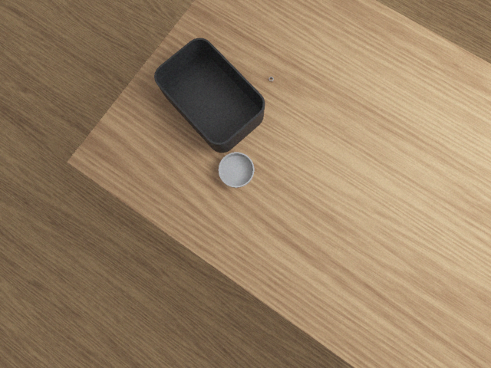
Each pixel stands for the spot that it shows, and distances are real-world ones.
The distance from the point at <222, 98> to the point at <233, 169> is 6.1 inches.
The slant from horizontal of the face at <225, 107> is 0°.
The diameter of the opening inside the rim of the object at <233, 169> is 2.6 inches.
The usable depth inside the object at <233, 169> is 0.5 inches.
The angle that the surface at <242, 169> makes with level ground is 0°.
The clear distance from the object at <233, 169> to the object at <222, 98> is 0.4 inches.
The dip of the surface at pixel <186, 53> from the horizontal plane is 90°.
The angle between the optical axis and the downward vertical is 9°.
